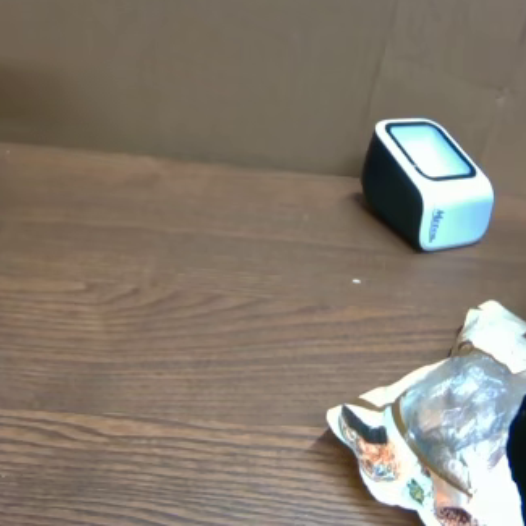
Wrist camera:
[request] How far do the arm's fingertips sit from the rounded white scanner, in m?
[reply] 0.425 m
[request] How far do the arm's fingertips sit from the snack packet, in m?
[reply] 0.226 m
